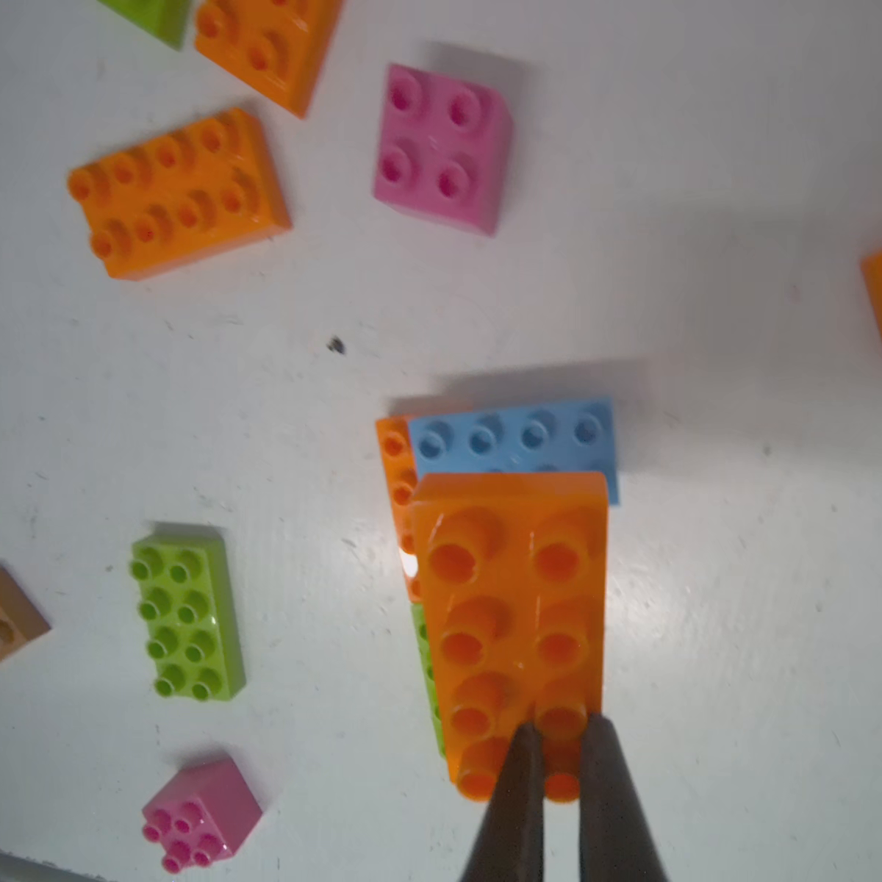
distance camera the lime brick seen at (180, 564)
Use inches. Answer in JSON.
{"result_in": 5.7}

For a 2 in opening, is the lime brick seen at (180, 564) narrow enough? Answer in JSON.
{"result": true}

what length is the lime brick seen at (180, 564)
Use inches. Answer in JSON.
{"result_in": 2.1}

